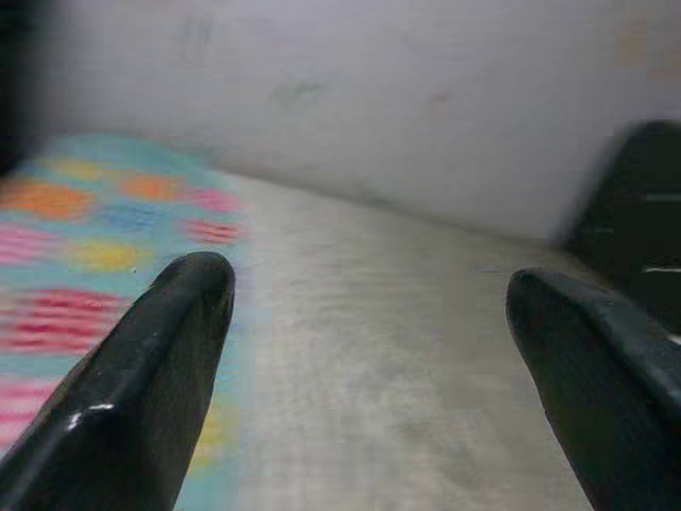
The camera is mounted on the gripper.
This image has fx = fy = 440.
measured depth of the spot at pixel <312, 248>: 1.02 m
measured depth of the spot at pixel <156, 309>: 0.07 m
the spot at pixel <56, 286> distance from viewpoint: 0.64 m
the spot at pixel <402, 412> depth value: 0.65 m
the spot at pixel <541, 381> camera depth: 0.09 m
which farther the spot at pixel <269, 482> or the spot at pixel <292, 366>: the spot at pixel <292, 366>
